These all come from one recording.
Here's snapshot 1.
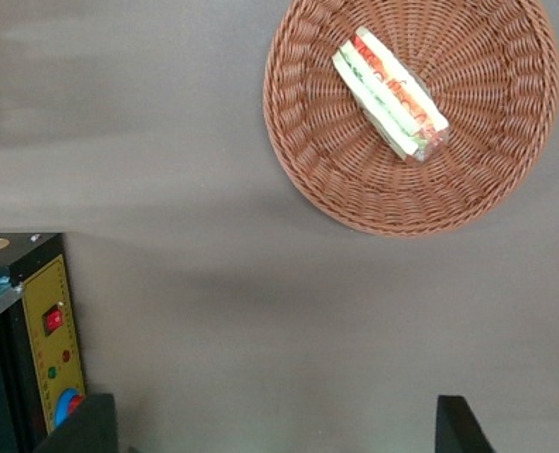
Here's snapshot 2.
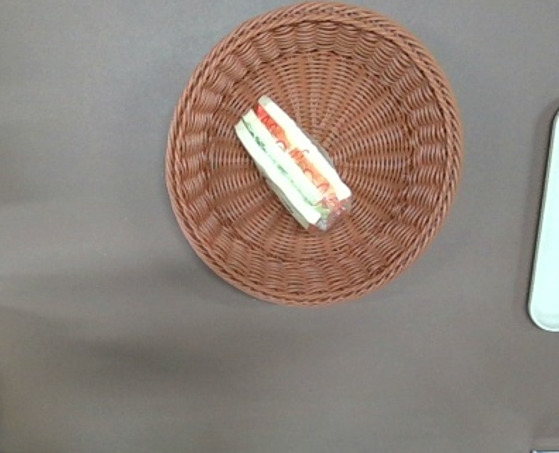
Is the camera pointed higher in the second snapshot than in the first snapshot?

yes

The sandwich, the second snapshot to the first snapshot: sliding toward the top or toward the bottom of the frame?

toward the top

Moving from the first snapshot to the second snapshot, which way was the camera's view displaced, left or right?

right

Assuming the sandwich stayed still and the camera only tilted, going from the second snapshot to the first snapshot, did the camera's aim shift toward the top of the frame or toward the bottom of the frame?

toward the bottom of the frame

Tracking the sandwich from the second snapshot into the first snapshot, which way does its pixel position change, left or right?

right

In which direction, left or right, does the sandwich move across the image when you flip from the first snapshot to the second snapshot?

left

